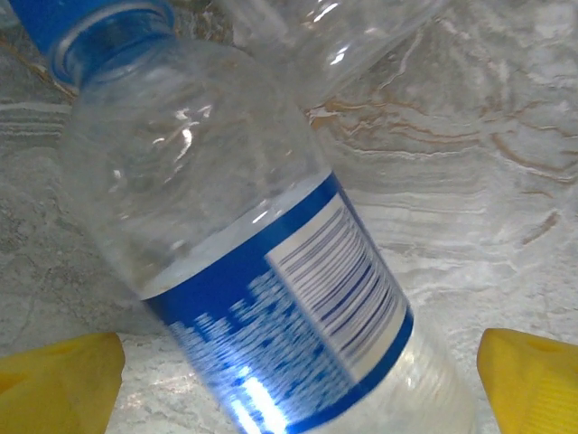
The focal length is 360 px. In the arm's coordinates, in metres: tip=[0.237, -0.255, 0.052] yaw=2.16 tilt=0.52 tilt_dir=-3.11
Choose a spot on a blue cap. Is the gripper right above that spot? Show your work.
Blue cap: pixel (47, 20)
Going straight down, the gripper lands at: (298, 350)
Error right in the picture ≈ -0.056 m
Error up in the picture ≈ 0.077 m
Picture right, in the arm's axes = (cos(yaw), sin(yaw)) = (cos(2.16), sin(2.16)) = (-0.556, 0.831)
Picture up, in the arm's axes = (-sin(yaw), cos(yaw)) = (-0.831, -0.556)
Move = error right × picture right + error up × picture up = -0.056 × (-0.556, 0.831) + 0.077 × (-0.831, -0.556) = (-0.033, -0.089) m
New position = tip + move = (0.237, -0.255) + (-0.033, -0.089) = (0.204, -0.344) m
Length of the move = √((-0.033)² + (-0.089)²) = 0.095 m
Lined up (within 0.02 m)? 0.095 ≥ 0.02, so no
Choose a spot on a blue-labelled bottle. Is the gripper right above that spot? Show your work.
Blue-labelled bottle: pixel (295, 303)
Going straight down, the gripper lands at: (298, 350)
Error right in the picture ≈ -0.007 m
Error up in the picture ≈ 0.019 m
Picture right, in the arm's axes = (cos(yaw), sin(yaw)) = (cos(2.16), sin(2.16)) = (-0.556, 0.831)
Picture up, in the arm's axes = (-sin(yaw), cos(yaw)) = (-0.831, -0.556)
Move = error right × picture right + error up × picture up = -0.007 × (-0.556, 0.831) + 0.019 × (-0.831, -0.556) = (-0.012, -0.016) m
New position = tip + move = (0.237, -0.255) + (-0.012, -0.016) = (0.225, -0.271) m
Length of the move = √((-0.012)² + (-0.016)²) = 0.02000 m
Lined up (within 0.02 m)? 0.02000 ≥ 0.02, so no
